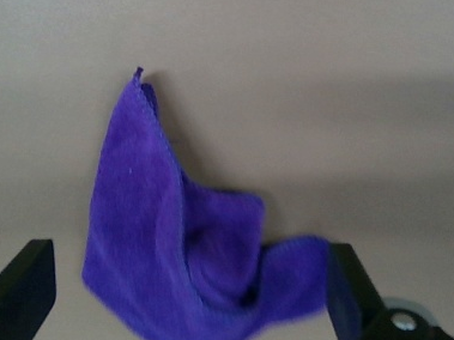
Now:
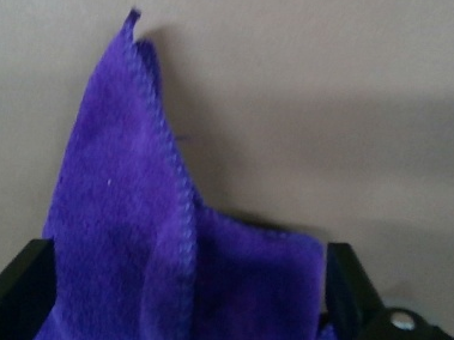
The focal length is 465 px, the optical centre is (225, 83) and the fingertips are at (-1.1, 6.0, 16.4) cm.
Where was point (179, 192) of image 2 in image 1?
[173, 174]
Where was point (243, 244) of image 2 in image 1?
[214, 202]
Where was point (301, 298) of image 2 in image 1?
[249, 230]
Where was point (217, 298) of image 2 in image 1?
[199, 229]
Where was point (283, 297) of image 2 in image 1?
[238, 230]
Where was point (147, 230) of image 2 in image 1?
[156, 197]
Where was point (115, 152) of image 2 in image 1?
[133, 152]
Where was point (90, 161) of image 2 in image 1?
[117, 158]
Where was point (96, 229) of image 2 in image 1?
[124, 200]
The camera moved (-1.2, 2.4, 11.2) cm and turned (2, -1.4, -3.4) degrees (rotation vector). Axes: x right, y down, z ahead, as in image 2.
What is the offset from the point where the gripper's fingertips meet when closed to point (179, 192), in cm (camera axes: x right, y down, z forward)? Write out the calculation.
Same point in image 1: (173, 174)
Lens distortion: small
Corrected for the turn = (173, 174) rotated by (-2, 1.4, 3.4) degrees = (178, 188)
Parallax in y = 188 - 192 = -4 px, too small to triangulate
Depth ≈ 15.5 cm
Right of the camera = (x - centre x) × depth / focal length = (179 - 225) × 15.5 / 465 = -1.5 cm
Down from the camera = (y - centre y) × depth / focal length = (192 - 83) × 15.5 / 465 = 3.6 cm
Offset = (right, down, depth) - fingertips = (-1.5, 3.6, 15.5) - (-1.1, 6.0, 16.4) = (-0.4, -2.4, -0.9) cm
Between the fingers? no
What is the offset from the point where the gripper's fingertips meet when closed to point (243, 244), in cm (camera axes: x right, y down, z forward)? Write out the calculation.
Same point in image 1: (214, 202)
Lens distortion: small, but the point shifts too little to triangulate reliably
Depth ≈ 16.5 cm
Right of the camera = (x - centre x) × depth / focal length = (243 - 225) × 16.5 / 465 = 0.6 cm
Down from the camera = (y - centre y) × depth / focal length = (244 - 83) × 16.5 / 465 = 5.7 cm
Offset = (right, down, depth) - fingertips = (0.6, 5.7, 16.5) - (-1.1, 6.0, 16.4) = (1.7, -0.3, 0.1) cm
Between the fingers? yes
